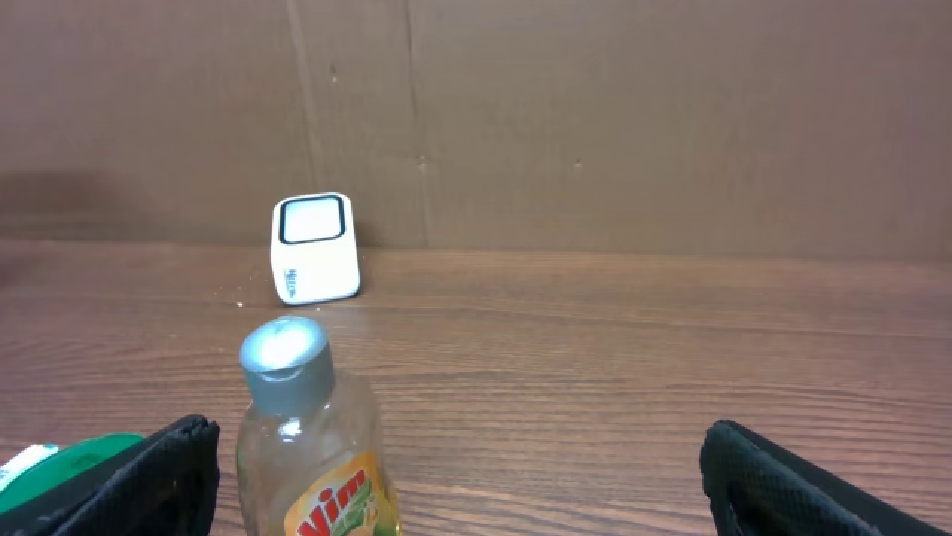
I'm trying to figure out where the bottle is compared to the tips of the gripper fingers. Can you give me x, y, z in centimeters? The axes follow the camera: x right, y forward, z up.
(-5.8, 8.3, -4.8)
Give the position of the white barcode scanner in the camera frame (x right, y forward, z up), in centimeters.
(-16.5, 51.0, -0.1)
